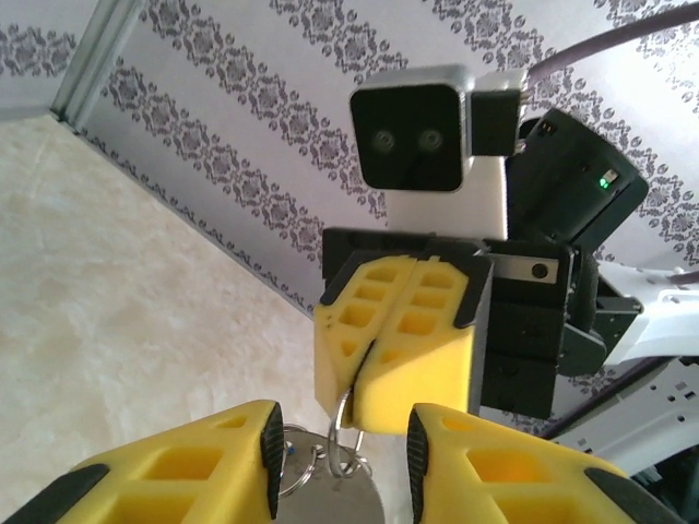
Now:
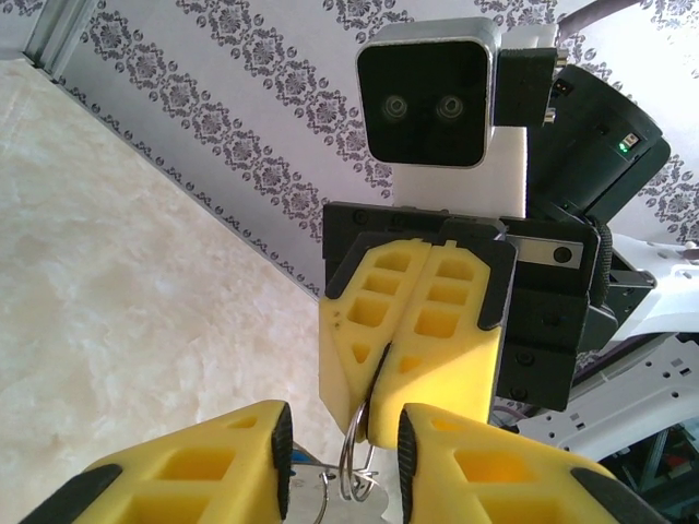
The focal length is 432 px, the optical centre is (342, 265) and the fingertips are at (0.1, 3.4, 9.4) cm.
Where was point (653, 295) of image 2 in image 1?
[641, 320]
